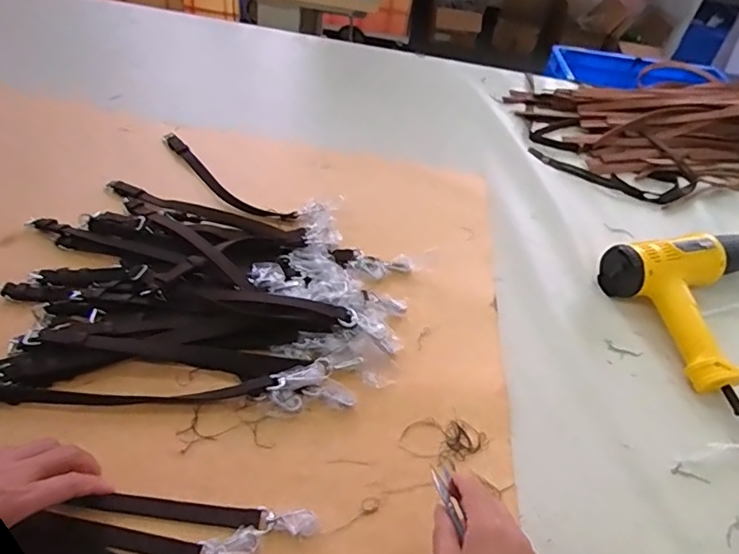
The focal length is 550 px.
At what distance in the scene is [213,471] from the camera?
19.36 inches

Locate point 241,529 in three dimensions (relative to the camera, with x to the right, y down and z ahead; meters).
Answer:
(-0.105, 0.208, 0.444)

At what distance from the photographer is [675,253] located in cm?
71.4

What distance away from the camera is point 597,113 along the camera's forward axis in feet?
3.406

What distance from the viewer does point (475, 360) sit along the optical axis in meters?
0.619

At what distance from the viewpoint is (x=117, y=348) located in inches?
21.51

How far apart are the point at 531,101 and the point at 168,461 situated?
0.933 m

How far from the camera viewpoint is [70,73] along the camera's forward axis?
3.782 ft

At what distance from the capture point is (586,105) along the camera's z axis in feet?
3.484

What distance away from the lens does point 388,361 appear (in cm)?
59.2

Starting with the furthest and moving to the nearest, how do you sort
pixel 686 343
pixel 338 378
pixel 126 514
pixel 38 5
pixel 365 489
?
1. pixel 38 5
2. pixel 686 343
3. pixel 338 378
4. pixel 365 489
5. pixel 126 514

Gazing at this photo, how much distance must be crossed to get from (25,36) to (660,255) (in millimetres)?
1270

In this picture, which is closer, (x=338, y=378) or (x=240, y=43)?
(x=338, y=378)

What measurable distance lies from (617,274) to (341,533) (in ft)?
1.556

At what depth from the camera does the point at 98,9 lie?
1178 millimetres

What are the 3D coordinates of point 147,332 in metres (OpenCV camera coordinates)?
(-0.234, 0.059, 0.564)

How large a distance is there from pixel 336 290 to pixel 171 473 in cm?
25.8

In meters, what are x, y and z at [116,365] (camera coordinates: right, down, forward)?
(-0.258, 0.090, 0.545)

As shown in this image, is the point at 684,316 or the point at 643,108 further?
the point at 643,108

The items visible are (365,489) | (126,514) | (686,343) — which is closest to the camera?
(126,514)

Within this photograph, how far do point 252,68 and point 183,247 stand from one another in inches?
27.79

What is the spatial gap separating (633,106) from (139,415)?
3.259ft

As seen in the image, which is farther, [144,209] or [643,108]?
[643,108]
